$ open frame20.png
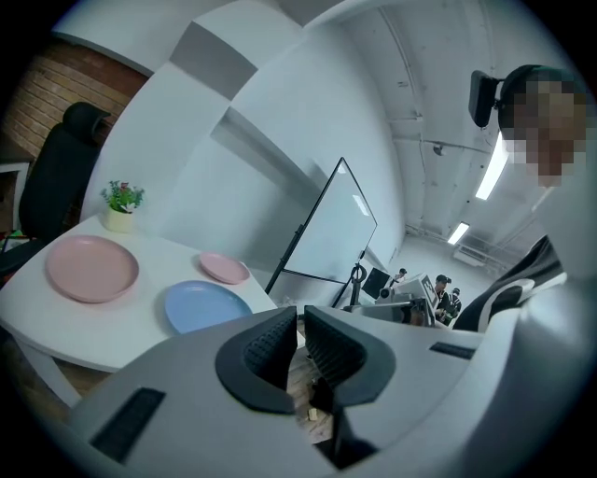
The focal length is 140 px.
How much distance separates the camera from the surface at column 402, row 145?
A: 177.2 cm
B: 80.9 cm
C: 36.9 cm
A: 177.2 cm
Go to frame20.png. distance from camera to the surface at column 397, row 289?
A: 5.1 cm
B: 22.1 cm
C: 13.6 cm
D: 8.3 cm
B: 22.1 cm
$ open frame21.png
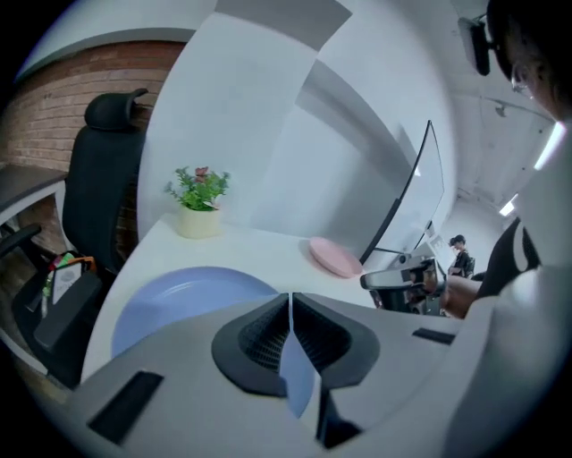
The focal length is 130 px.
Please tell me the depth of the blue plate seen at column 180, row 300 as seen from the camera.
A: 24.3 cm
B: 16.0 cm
B: 16.0 cm
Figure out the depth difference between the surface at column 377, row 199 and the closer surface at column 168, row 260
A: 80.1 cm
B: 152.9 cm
A: 80.1 cm
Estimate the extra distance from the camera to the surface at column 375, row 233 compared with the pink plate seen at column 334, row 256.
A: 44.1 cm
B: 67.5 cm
B: 67.5 cm
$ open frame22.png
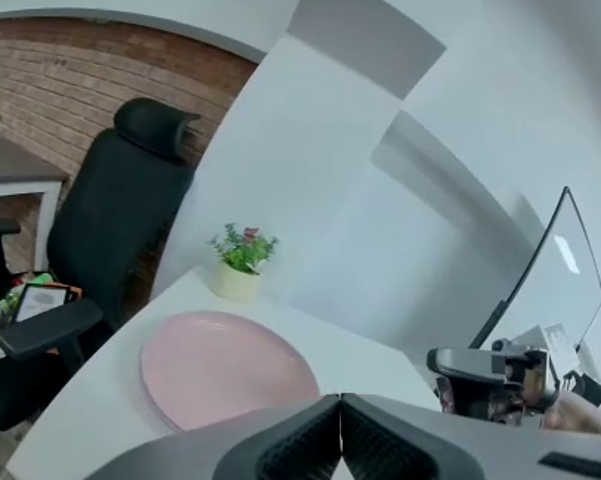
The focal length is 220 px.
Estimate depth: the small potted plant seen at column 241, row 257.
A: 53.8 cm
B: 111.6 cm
A: 53.8 cm
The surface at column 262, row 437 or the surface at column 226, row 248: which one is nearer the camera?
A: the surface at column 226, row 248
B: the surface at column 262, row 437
B: the surface at column 262, row 437
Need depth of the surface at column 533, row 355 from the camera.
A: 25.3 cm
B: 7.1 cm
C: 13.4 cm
C: 13.4 cm
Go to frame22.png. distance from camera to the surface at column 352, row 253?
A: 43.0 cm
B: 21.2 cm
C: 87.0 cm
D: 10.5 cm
C: 87.0 cm
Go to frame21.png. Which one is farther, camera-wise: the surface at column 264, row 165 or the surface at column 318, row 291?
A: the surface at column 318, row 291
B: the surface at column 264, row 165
B: the surface at column 264, row 165
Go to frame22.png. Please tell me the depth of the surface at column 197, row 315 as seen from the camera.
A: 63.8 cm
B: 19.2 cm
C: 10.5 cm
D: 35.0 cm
D: 35.0 cm
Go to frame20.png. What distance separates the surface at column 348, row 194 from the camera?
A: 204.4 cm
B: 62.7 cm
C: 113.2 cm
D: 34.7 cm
C: 113.2 cm
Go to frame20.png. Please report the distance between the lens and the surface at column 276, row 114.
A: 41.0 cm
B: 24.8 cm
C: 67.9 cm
C: 67.9 cm
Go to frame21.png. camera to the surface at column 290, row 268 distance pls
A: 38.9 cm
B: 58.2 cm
A: 38.9 cm
